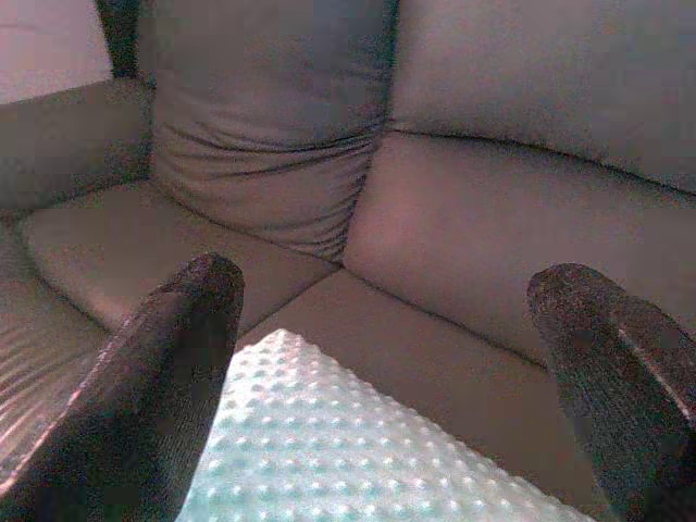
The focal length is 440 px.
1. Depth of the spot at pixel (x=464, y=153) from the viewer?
605 millimetres
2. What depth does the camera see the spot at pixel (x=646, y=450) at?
64 millimetres
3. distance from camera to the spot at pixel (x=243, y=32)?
675 millimetres
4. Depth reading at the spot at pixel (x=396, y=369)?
534 millimetres
